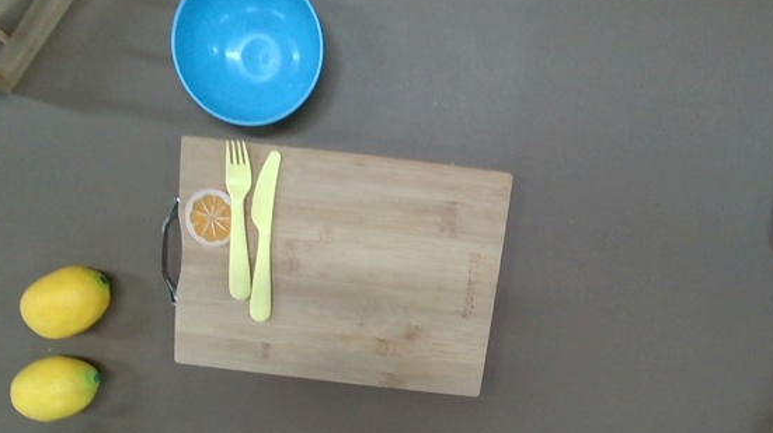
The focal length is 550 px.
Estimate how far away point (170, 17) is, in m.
0.518
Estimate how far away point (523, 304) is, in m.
0.572
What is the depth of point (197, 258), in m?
0.549
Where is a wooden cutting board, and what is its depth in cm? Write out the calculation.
Position in the image: (389, 243)
Edges: (182, 249), (496, 285)
Size in pixels = √((496 − 182)² + (285 − 249)²) = 316 px
True size ≈ 32.0 cm
Distance = focal length × true size ÷ size in pixels = 550 × 32.0 ÷ 316 = 55.7 cm
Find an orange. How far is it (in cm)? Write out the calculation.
Position in the image: (208, 210)
Edges: (208, 189), (208, 245)
Size in pixels = 245 − 189 = 56 px
True size ≈ 5.6 cm
Distance = focal length × true size ÷ size in pixels = 550 × 5.6 ÷ 56 = 55.0 cm
